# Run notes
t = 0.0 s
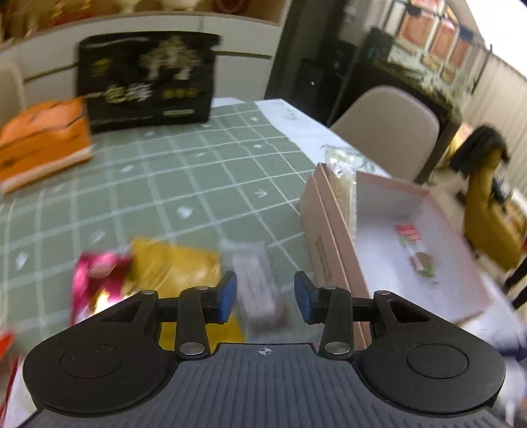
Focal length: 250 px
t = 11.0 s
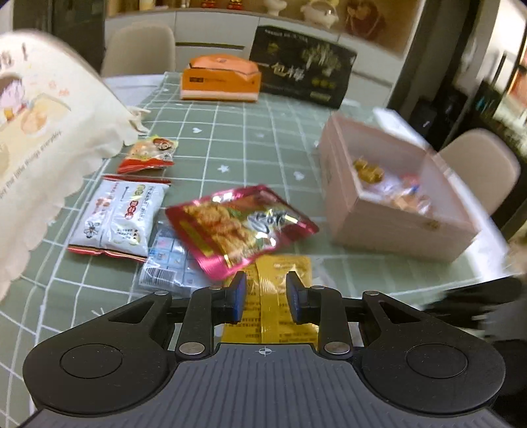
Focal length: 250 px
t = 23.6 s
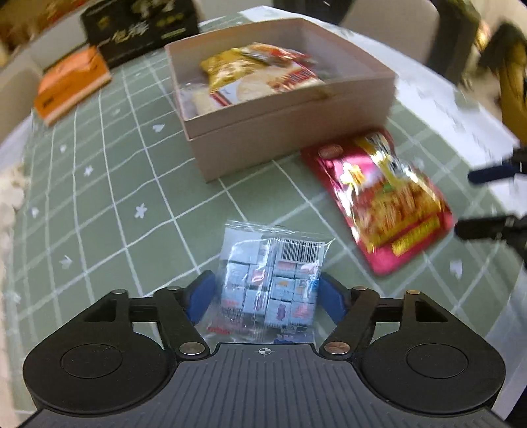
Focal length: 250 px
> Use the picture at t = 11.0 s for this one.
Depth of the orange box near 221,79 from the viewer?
403 mm
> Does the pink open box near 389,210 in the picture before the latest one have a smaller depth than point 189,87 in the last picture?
Yes
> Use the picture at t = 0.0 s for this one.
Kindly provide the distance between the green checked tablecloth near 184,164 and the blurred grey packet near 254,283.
180 mm
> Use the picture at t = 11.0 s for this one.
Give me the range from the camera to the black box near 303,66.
473 mm
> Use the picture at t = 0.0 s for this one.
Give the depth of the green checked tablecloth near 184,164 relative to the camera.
297 mm
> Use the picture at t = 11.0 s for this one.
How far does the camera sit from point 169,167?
284 mm
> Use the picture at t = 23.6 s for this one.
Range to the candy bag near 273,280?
139 mm
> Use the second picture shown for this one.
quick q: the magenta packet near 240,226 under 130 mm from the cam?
No
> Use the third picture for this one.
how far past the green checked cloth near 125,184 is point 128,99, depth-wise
77 mm
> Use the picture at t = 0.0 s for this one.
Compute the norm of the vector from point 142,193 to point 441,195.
2818 mm
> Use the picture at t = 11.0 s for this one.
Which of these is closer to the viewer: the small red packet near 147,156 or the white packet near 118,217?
The white packet
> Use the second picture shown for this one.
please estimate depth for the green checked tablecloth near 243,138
354 mm
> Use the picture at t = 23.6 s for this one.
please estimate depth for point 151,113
263 mm
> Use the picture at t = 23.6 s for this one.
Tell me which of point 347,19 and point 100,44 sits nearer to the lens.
Point 100,44
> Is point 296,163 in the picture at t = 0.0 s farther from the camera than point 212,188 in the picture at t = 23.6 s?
Yes
